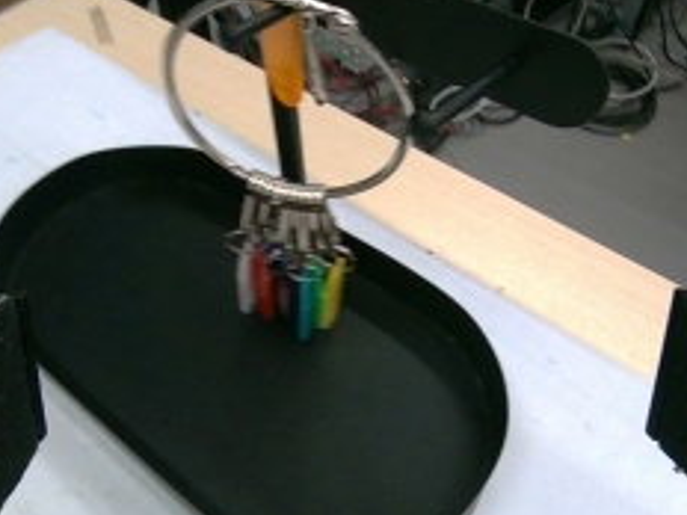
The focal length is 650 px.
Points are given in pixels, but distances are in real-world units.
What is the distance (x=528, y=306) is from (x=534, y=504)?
0.398 ft

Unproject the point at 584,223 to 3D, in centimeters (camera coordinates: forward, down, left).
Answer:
(130.0, -6.4, -45.9)

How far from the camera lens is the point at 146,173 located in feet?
1.317

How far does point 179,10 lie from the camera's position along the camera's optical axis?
1438 mm

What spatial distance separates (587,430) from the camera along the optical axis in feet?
1.007

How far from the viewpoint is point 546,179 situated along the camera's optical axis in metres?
1.375

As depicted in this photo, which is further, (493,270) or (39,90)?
(39,90)

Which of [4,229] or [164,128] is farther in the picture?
[164,128]

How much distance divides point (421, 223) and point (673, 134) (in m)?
1.248

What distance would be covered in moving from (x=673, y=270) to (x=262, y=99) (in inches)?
39.27

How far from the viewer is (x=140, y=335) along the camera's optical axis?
337 mm

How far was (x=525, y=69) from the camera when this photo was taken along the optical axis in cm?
18.0

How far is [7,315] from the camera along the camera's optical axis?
3.05 inches

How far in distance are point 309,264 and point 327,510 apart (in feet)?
0.358

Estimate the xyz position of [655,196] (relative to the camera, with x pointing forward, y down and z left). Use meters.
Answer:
(1.341, -0.117, -0.608)

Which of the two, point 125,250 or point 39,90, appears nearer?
point 125,250

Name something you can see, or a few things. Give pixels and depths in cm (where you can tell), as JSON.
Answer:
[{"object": "thin black post", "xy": [288, 137], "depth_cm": 28.3}, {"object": "large metal ring", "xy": [285, 93]}]

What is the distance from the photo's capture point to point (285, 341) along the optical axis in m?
0.335
